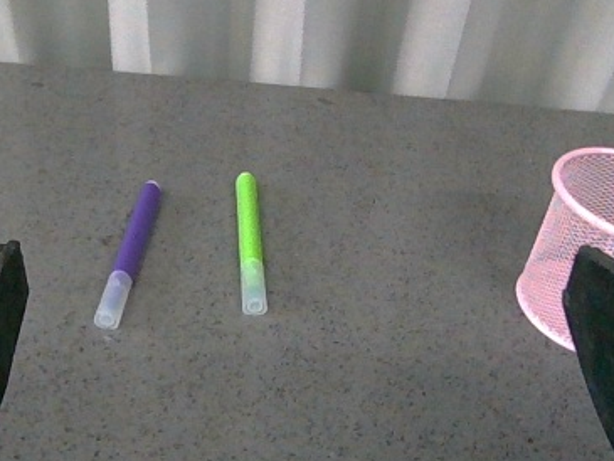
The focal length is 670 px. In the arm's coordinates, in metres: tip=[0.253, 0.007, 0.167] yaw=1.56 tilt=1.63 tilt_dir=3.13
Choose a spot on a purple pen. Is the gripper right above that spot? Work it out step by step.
Purple pen: at (130, 249)
Where the gripper would land: below the picture
Offset right in the picture: about -0.069 m
Offset up in the picture: about 0.287 m
Picture right, in the arm's axes = (cos(yaw), sin(yaw)) = (cos(1.56), sin(1.56)) = (0.011, 1.000)
Picture up, in the arm's axes = (-sin(yaw), cos(yaw)) = (-1.000, 0.011)
Move = offset right * picture right + offset up * picture up = -0.069 * (0.011, 1.000) + 0.287 * (-1.000, 0.011) = (-0.288, -0.066) m
New position = tip + move = (0.253, 0.007) + (-0.288, -0.066) = (-0.035, -0.059) m
Distance to move = sqrt((-0.288)^2 + (-0.066)^2) = 0.295 m
Lined up (within 0.02 m)? 0.295 >= 0.02, so no
